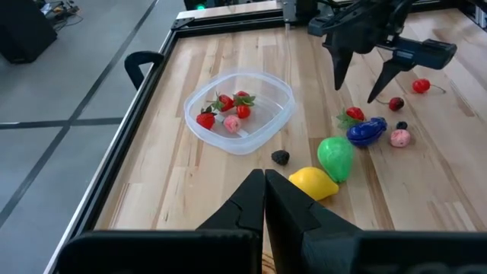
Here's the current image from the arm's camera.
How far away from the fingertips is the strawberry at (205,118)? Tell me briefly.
The strawberry at (205,118) is 36.1cm away.

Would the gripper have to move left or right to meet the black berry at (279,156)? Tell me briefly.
Easy: right.

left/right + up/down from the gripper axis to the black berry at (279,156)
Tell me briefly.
Go 4.2cm to the right and 9.9cm down.

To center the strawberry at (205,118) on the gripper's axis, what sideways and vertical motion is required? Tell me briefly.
Move the gripper 8.4cm to the left and 6.3cm down.

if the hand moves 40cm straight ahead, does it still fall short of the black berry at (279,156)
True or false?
False

